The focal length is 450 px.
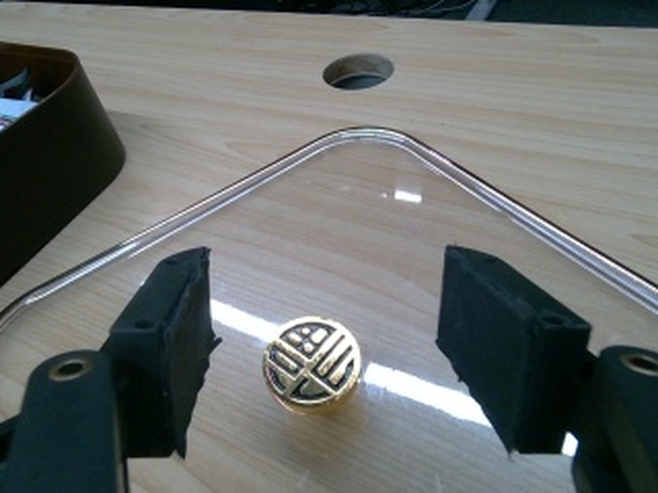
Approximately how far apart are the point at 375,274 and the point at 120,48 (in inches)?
13.89

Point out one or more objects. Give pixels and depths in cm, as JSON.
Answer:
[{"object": "gold knob", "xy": [311, 364], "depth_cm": 14.7}]

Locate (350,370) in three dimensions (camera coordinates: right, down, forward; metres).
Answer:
(0.007, 0.040, 0.145)

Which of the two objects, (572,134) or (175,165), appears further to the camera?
(175,165)

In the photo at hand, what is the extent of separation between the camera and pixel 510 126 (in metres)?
0.263

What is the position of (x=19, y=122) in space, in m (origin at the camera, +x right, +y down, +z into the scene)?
(-0.152, -0.061, 0.205)

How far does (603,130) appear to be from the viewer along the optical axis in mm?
252

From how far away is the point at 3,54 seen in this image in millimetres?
280

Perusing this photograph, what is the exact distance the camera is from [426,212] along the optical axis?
22.5 cm

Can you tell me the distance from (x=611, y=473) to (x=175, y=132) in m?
0.293

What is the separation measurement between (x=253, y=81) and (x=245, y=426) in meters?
0.254

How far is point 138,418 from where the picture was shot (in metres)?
0.069

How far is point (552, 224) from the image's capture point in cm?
21.2

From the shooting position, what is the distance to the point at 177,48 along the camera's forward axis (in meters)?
0.385

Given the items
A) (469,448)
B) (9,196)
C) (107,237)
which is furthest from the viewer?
(107,237)

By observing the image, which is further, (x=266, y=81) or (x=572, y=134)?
(x=266, y=81)

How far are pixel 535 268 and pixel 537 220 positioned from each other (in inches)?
1.08

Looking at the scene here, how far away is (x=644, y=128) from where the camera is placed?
0.250 metres
